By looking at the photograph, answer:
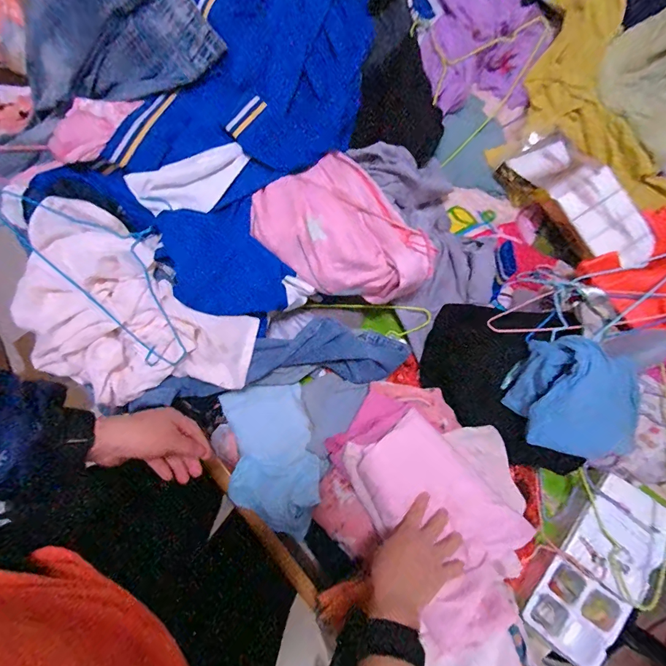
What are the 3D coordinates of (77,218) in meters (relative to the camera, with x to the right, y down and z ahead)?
(-0.400, -0.180, 0.578)

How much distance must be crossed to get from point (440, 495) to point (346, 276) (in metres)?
0.355

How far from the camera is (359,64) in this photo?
0.670 metres

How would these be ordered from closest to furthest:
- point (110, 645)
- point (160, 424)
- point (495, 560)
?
1. point (110, 645)
2. point (160, 424)
3. point (495, 560)

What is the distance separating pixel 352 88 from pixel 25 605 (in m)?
0.803

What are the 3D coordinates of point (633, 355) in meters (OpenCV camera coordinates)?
(0.486, 0.036, 0.614)

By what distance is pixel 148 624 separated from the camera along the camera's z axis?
31.5 cm

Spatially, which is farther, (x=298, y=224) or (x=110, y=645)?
(x=298, y=224)

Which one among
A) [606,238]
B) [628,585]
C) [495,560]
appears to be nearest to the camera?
[495,560]

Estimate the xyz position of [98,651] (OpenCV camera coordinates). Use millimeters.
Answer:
(-187, 253, 295)

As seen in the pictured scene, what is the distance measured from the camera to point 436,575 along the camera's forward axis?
1.449ft

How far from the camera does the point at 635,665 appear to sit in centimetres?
86.2

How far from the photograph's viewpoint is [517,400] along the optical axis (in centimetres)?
56.7

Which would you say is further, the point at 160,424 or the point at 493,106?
the point at 493,106

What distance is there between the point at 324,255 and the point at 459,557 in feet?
1.526

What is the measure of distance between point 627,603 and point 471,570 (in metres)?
0.317

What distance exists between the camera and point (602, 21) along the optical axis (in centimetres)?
75.8

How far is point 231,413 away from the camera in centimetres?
68.6

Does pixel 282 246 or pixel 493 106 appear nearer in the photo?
pixel 282 246

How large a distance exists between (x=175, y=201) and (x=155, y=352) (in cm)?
24.4

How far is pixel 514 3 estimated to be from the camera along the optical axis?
30.37 inches

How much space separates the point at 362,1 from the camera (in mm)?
646

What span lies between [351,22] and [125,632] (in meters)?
0.880
